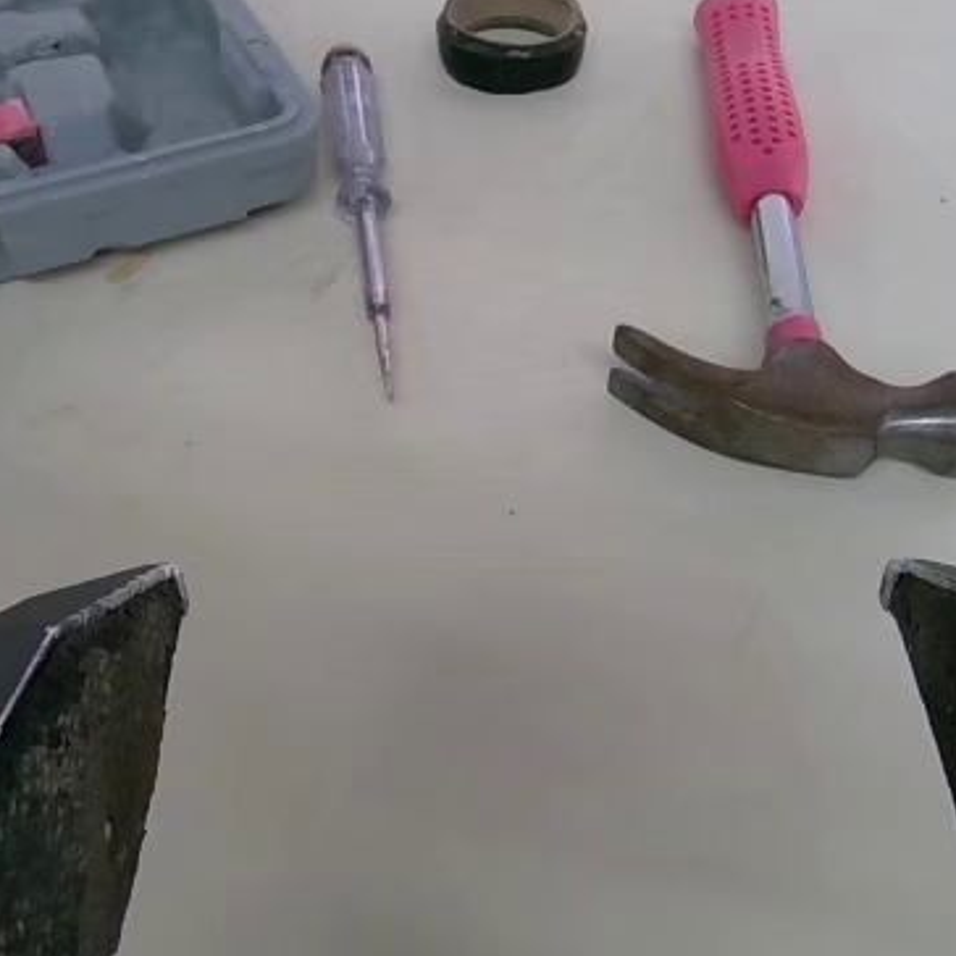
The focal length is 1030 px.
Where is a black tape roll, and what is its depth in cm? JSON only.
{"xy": [521, 3], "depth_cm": 28.9}
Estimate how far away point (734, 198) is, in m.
0.237
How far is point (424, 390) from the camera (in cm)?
20.9
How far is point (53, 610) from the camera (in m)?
0.079
